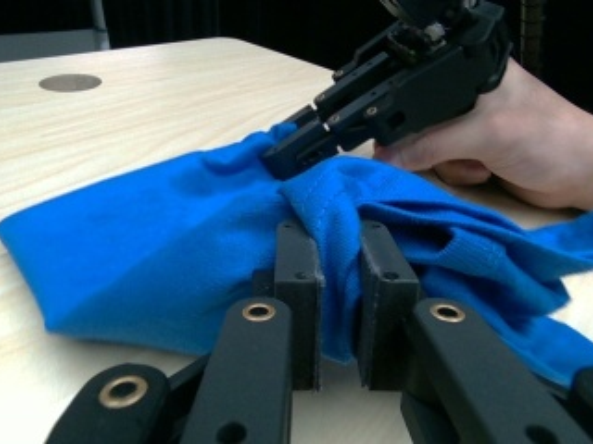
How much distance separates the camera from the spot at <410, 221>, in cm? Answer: 9.9 cm
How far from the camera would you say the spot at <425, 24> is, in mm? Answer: 193 mm
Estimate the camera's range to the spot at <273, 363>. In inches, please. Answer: 2.3 in
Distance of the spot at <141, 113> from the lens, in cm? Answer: 31.2 cm
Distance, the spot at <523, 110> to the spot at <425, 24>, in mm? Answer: 66 mm
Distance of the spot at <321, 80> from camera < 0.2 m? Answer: no
